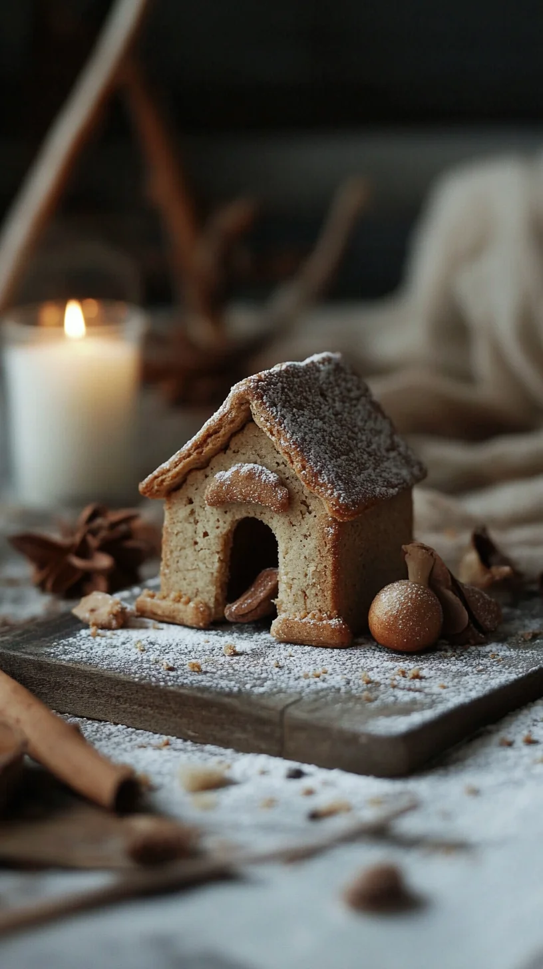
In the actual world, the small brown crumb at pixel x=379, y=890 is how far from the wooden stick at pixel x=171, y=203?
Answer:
~20.1 inches
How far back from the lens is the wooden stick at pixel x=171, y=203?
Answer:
Somewhere near 32.5 inches.
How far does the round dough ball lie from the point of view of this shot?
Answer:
It's 17.9 inches away.
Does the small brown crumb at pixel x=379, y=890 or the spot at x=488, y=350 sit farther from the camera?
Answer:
I'd go with the spot at x=488, y=350.
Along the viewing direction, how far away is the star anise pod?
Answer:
I'd say 20.9 inches.
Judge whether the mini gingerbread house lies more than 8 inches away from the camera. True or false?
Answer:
True
